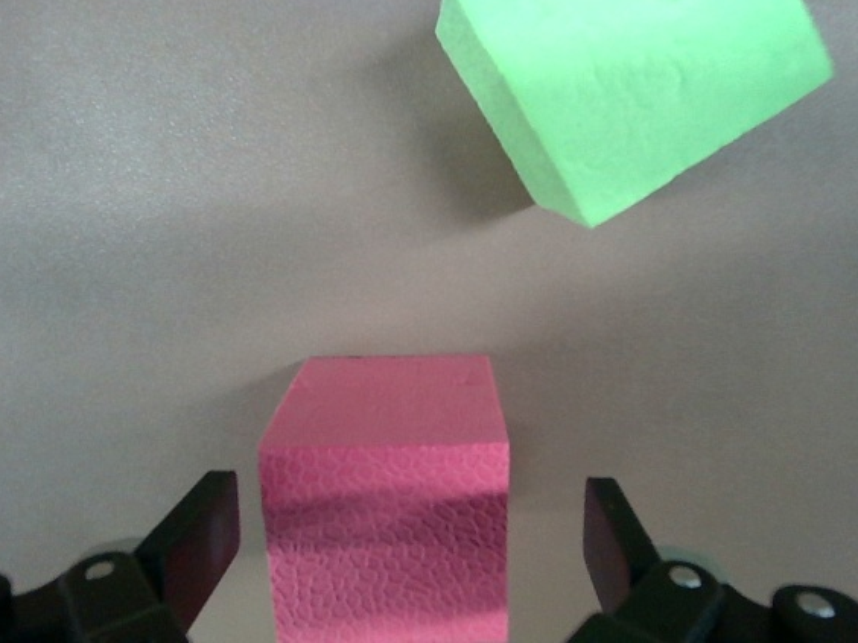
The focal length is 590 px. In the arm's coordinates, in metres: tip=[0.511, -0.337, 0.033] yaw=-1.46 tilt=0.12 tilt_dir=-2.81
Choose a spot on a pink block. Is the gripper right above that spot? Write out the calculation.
Pink block: pixel (385, 449)
Spot straight below the gripper: (412, 507)
Offset right in the image ≈ -0.004 m
Offset up in the image ≈ 0.029 m
Image right, in the arm's axes = (cos(yaw), sin(yaw)) = (cos(-1.46), sin(-1.46)) = (0.111, -0.994)
Image up, in the arm's axes = (-sin(yaw), cos(yaw)) = (0.994, 0.111)
Move = offset right × image right + offset up × image up = -0.004 × (0.111, -0.994) + 0.029 × (0.994, 0.111) = (0.028, 0.007) m
Target = tip + move = (0.511, -0.337) + (0.028, 0.007) = (0.539, -0.330) m
Length of the move = √(0.028² + 0.007²) = 0.029 m
Lined up (within 0.02 m)? 0.029 ≥ 0.02, so no
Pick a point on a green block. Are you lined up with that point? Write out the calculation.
Green block: pixel (618, 43)
Spot straight below the gripper: (412, 507)
Offset right in the image ≈ 0.046 m
Offset up in the image ≈ 0.117 m
Image right, in the arm's axes = (cos(yaw), sin(yaw)) = (cos(-1.46), sin(-1.46)) = (0.111, -0.994)
Image up, in the arm's axes = (-sin(yaw), cos(yaw)) = (0.994, 0.111)
Move = offset right × image right + offset up × image up = 0.046 × (0.111, -0.994) + 0.117 × (0.994, 0.111) = (0.121, -0.033) m
Target = tip + move = (0.511, -0.337) + (0.121, -0.033) = (0.632, -0.370) m
Length of the move = √(0.121² + (-0.033)²) = 0.125 m
Lined up (within 0.02 m)? 0.125 ≥ 0.02, so no
